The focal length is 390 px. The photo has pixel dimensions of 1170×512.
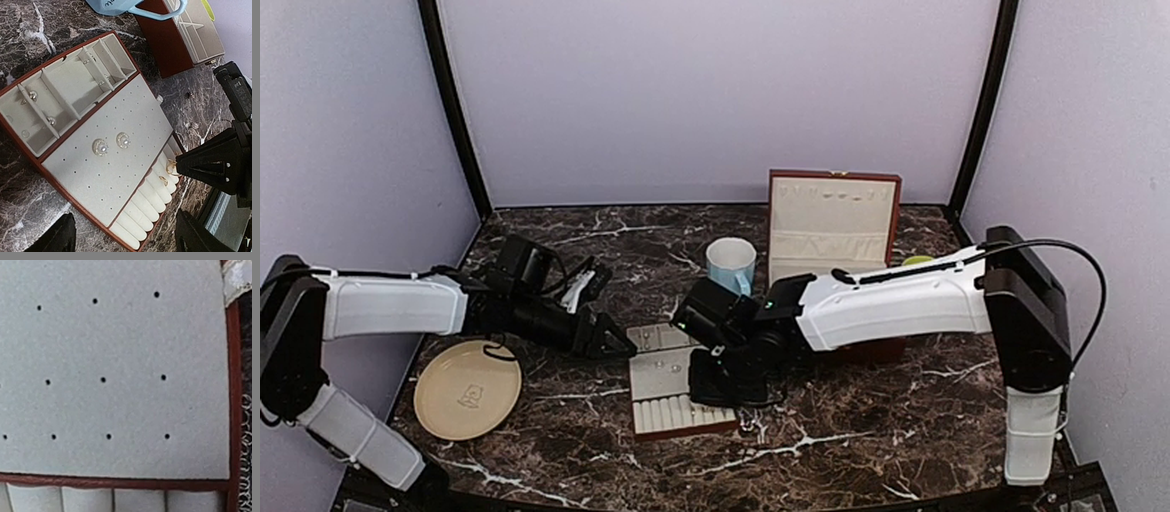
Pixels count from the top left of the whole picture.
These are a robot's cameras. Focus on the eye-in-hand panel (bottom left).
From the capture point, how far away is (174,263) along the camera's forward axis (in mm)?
84

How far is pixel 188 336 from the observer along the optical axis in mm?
86

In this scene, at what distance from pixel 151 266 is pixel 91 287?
0.015 metres

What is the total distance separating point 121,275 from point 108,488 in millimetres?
53

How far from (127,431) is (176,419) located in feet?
0.040

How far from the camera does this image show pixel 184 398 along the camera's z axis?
0.089 m

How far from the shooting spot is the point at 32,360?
3.76 inches

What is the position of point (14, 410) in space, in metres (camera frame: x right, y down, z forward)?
(-0.029, 0.006, 0.099)

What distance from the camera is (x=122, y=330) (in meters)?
0.089

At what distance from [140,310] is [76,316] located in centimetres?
1.5

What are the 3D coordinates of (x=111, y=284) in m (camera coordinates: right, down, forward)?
(-0.003, -0.023, 0.088)

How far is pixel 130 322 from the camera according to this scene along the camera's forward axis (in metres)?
0.089

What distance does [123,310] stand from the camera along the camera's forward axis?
0.290 ft

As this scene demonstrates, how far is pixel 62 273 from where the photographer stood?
90 millimetres

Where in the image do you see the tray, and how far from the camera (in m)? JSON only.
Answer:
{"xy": [235, 395], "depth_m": 0.087}
